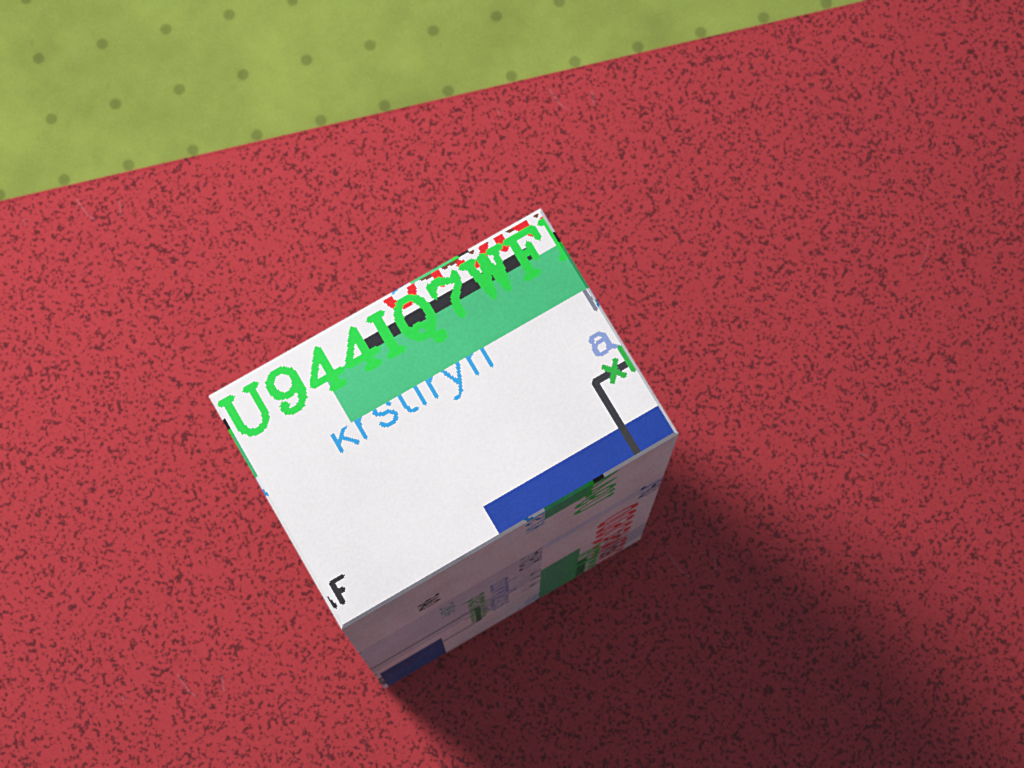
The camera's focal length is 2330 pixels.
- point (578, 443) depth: 55.5 cm
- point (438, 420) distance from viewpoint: 55.6 cm
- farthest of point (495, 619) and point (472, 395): Point (495, 619)
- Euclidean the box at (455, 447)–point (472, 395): 1.3 cm
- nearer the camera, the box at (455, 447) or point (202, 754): The box at (455, 447)
